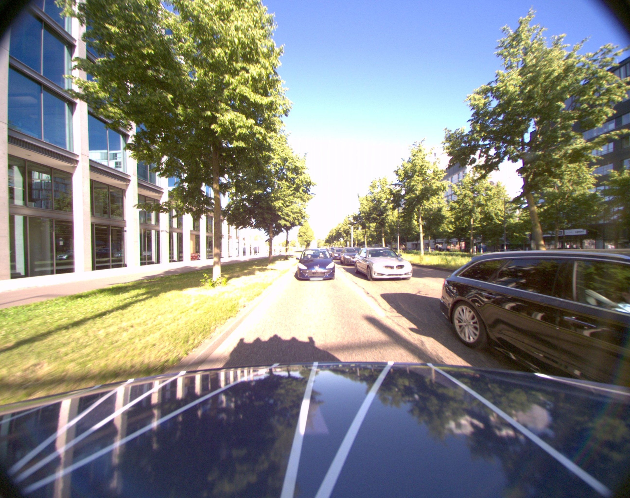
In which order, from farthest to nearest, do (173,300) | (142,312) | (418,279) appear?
1. (418,279)
2. (173,300)
3. (142,312)

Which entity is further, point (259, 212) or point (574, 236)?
point (574, 236)

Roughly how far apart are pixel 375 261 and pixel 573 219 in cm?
3266

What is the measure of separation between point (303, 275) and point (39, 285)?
38.4 feet

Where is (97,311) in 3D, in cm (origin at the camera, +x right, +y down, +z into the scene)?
(-555, 153, 561)

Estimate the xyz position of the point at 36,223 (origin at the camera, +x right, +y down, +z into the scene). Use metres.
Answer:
(-17.32, -1.75, 13.67)

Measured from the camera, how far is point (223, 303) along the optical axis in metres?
6.21

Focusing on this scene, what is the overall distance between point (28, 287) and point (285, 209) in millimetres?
13982

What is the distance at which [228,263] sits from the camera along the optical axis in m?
22.9

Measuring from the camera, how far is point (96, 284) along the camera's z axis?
1025cm

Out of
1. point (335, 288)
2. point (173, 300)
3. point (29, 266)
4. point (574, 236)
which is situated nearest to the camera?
point (173, 300)

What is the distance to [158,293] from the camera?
7.87 metres

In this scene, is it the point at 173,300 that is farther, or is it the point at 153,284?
the point at 153,284

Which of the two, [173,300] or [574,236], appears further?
[574,236]

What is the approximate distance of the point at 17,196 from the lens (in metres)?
13.5

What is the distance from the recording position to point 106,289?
9200mm

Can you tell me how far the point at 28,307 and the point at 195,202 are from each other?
19.2 ft

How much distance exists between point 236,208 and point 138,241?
8.50 meters

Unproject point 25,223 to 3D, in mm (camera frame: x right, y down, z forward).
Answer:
(-17940, -1708, 13668)

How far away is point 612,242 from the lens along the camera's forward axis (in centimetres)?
3358

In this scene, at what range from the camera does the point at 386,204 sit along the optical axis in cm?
2603

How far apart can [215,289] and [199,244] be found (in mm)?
26564

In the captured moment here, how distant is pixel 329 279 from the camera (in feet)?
33.5
